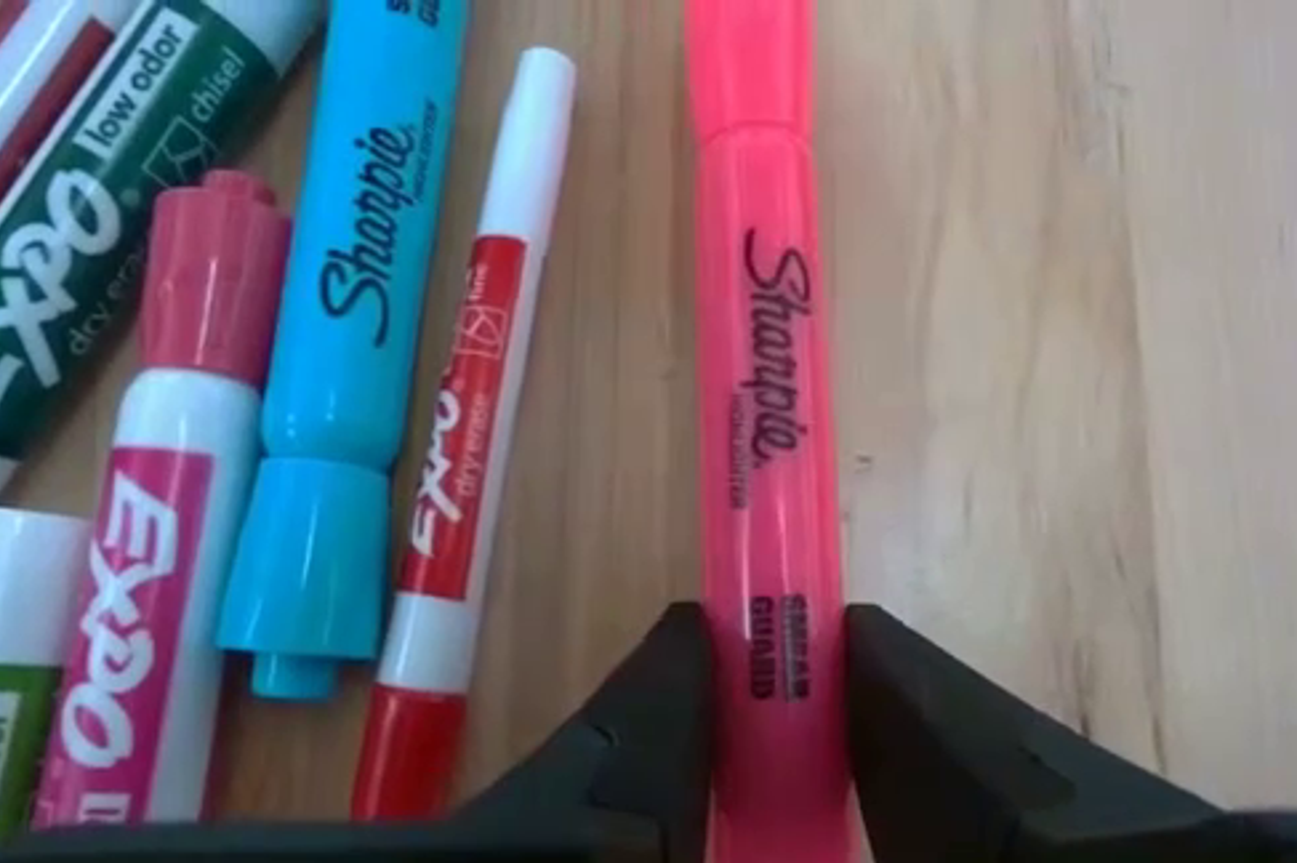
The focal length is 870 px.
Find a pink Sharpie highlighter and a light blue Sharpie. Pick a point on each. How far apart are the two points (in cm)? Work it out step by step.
Pink Sharpie highlighter: pixel (765, 400), depth ≈ 10.2 cm
Light blue Sharpie: pixel (358, 318), depth ≈ 10.6 cm
Offset in the image plane ≈ 5.1 cm
Depth offset = 10.6 - 10.2 = 0.4 cm
Total distance = sqrt(offset in the image plane^2 + depth offset^2) = sqrt(5.1^2 + 0.4^2) = 5.1 cm
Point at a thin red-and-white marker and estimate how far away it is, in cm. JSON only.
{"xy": [464, 427], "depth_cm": 11.0}
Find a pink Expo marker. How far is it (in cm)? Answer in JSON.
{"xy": [171, 504], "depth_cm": 10.1}
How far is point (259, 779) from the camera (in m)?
0.111
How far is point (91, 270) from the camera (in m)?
0.110
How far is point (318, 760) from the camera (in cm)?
11.2
